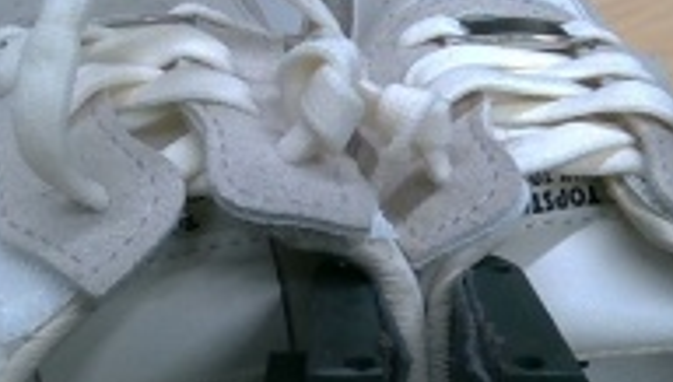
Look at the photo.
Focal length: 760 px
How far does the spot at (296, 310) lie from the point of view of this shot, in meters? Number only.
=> 0.097
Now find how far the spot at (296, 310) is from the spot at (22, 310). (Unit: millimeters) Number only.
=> 33
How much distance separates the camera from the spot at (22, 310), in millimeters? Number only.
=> 84
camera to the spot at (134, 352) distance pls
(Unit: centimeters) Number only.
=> 9.5
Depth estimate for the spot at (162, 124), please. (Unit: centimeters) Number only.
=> 10.0
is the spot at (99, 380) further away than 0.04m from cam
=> yes
